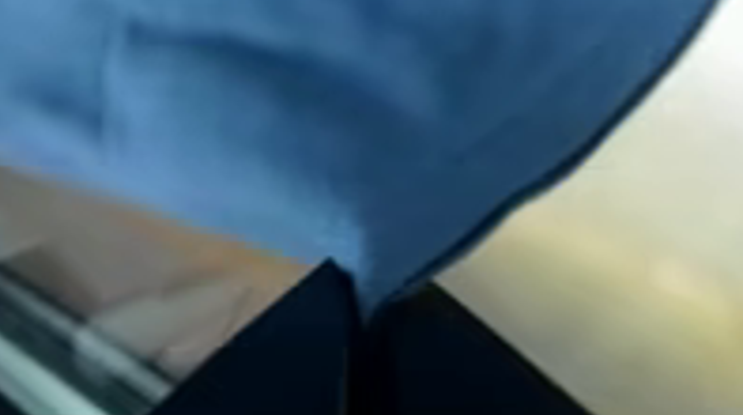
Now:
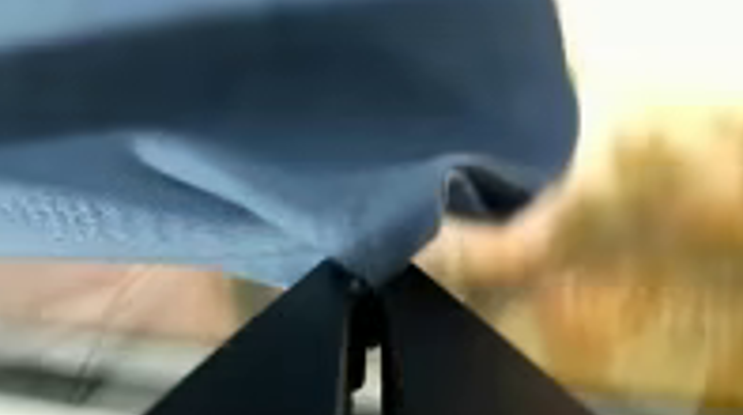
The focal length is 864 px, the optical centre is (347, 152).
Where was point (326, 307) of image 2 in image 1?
on the gripper
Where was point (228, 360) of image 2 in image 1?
on the gripper
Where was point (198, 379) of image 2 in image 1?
on the gripper
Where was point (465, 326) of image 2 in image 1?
on the gripper
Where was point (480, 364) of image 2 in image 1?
on the gripper
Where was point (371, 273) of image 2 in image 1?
on the gripper
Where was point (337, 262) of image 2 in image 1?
on the gripper
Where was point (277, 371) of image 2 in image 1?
on the gripper
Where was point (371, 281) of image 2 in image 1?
on the gripper
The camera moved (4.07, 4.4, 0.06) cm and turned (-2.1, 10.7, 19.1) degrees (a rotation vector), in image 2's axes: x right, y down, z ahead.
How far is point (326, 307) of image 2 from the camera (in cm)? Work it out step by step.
In image 1: it moves with the camera, so can't triangulate
Depth ≈ 13.2 cm
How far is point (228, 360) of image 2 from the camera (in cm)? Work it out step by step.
In image 1: it moves with the camera, so can't triangulate
Depth ≈ 11.4 cm
